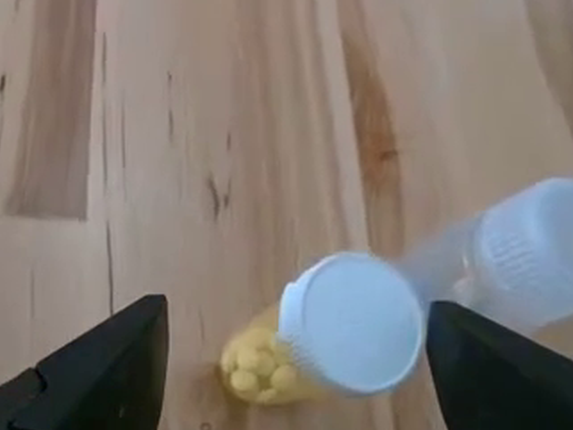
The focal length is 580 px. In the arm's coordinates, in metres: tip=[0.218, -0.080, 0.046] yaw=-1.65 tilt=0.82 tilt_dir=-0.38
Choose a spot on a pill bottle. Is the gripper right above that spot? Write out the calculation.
Pill bottle: pixel (331, 332)
Where the gripper would land: (307, 330)
Gap right in the picture: about 0.002 m
Gap up in the picture: about -0.002 m
Picture right, in the arm's axes = (cos(yaw), sin(yaw)) = (cos(-1.65), sin(-1.65)) = (-0.079, -0.997)
Picture up, in the arm's axes = (-sin(yaw), cos(yaw)) = (0.997, -0.079)
Move = gap right * picture right + gap up * picture up = 0.002 * (-0.079, -0.997) + (-0.002) * (0.997, -0.079) = (-0.002, -0.002) m
Goal = tip + move = (0.218, -0.080) + (-0.002, -0.002) = (0.216, -0.082) m
Length of the move = sqrt((-0.002)^2 + (-0.002)^2) = 0.003 m
Lined up (within 0.02 m)? 0.003 < 0.02, so yes
